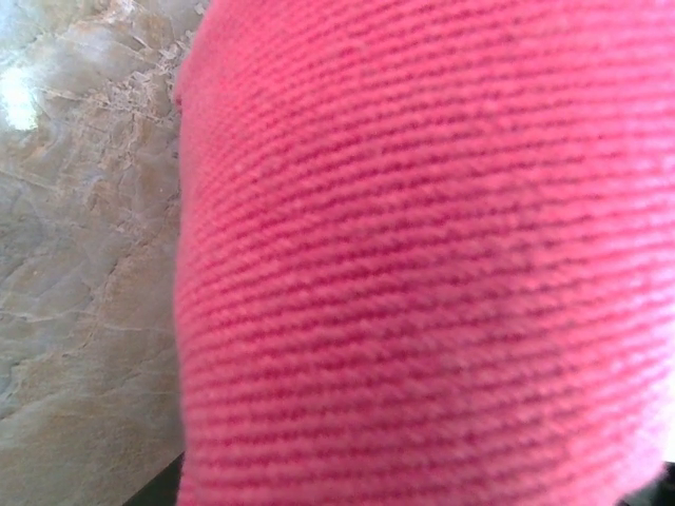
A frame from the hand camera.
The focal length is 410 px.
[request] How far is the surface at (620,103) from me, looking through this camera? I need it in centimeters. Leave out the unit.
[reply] 4.9
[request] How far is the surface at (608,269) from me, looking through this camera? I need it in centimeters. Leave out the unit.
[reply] 4.7
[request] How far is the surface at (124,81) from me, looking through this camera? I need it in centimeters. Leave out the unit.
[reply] 9.2
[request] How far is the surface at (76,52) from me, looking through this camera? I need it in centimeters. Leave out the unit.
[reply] 8.4
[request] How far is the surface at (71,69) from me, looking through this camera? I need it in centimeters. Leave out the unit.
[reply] 8.3
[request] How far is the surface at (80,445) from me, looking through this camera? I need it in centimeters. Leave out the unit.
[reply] 8.2
